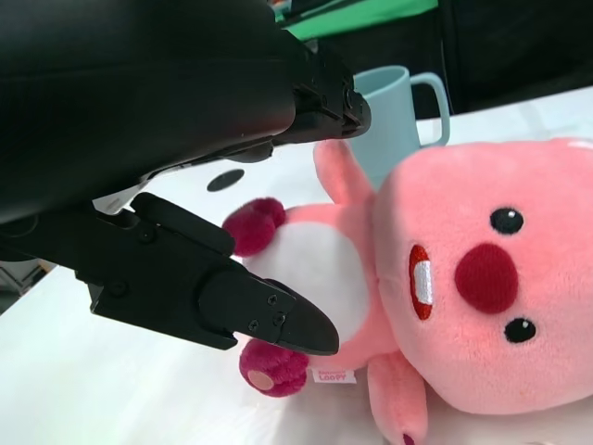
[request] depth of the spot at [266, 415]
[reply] ~184 mm
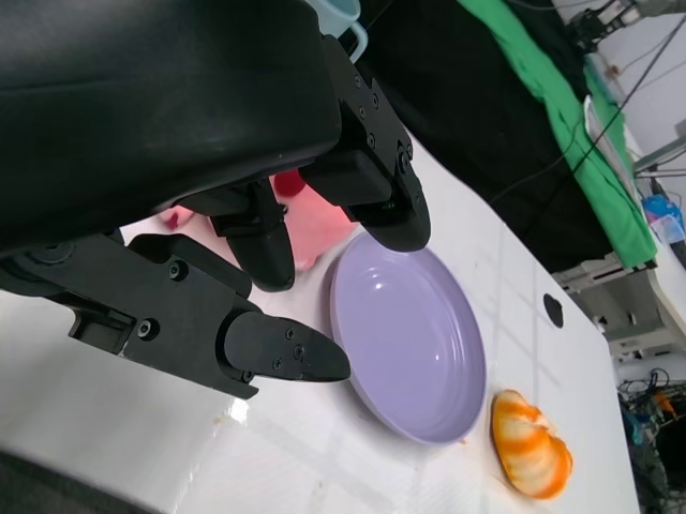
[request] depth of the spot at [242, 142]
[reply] ~69 mm
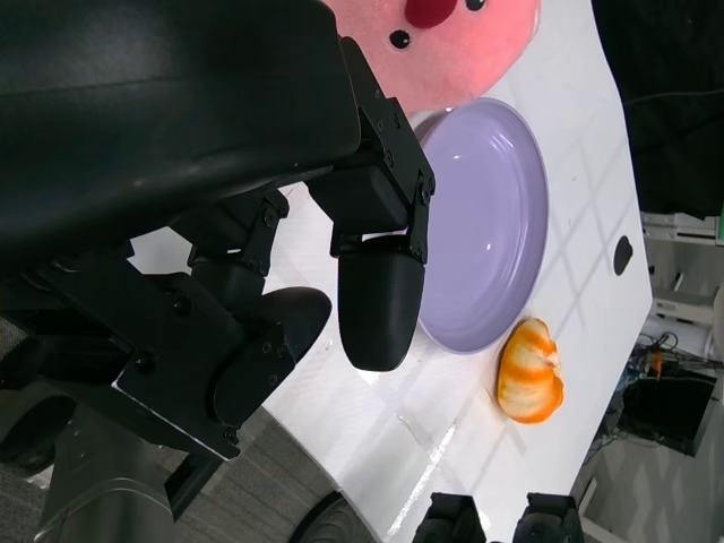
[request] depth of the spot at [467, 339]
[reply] ~390 mm
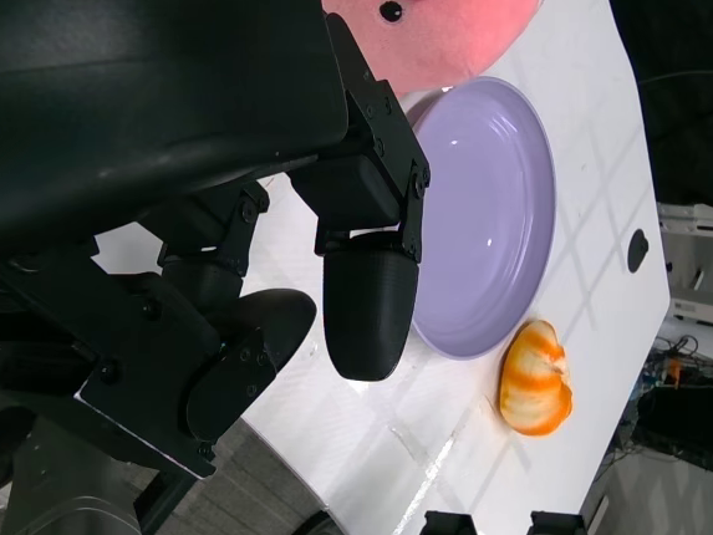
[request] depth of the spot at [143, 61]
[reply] ~60 mm
